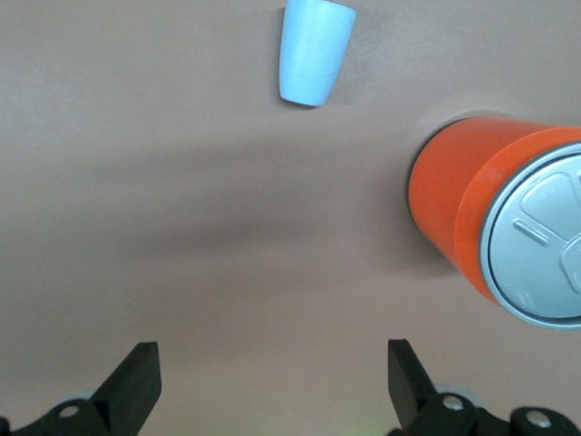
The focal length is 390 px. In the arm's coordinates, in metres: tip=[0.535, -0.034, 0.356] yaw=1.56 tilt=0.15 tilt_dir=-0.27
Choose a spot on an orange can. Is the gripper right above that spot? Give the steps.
Orange can: at (497, 219)
Going straight down, the gripper lands at: (299, 178)
Error right in the image ≈ 0.168 m
Error up in the image ≈ 0.006 m (as if seen from straight overhead; perspective puts the point's pixel below the landing spot)
Image right, in the arm's axes = (cos(yaw), sin(yaw)) = (cos(1.56), sin(1.56)) = (0.011, 1.000)
Image up, in the arm's axes = (-sin(yaw), cos(yaw)) = (-1.000, 0.011)
Move = error right × image right + error up × image up = 0.168 × (0.011, 1.000) + 0.006 × (-1.000, 0.011) = (-0.004, 0.168) m
Target = tip + move = (0.535, -0.034) + (-0.004, 0.168) = (0.531, 0.134) m
Length of the move = √((-0.004)² + 0.168²) = 0.168 m
Lined up (within 0.02 m)? 0.168 ≥ 0.02, so no
